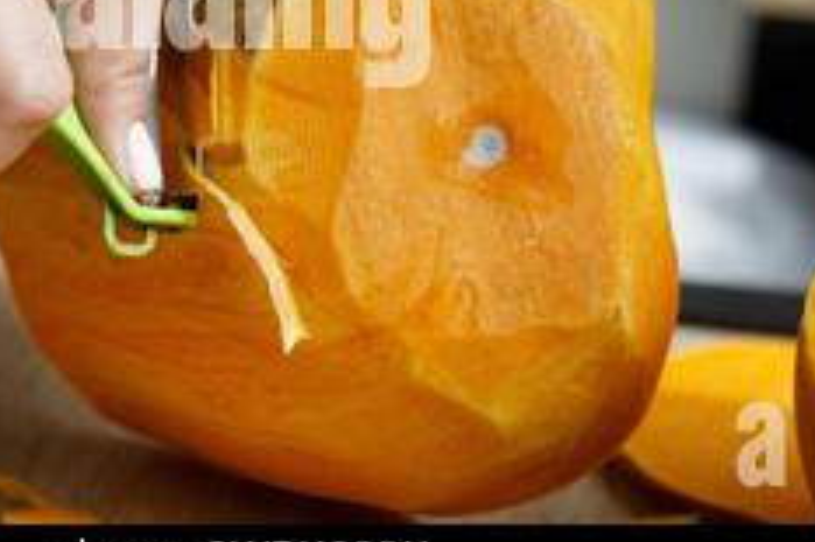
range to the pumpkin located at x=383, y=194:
521 mm
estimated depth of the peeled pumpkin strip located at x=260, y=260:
519 mm
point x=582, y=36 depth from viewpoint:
527 mm
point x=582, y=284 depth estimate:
522 mm
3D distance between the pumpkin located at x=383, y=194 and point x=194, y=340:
51 mm
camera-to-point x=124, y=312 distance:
543 mm
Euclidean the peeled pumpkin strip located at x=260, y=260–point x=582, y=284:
65 mm
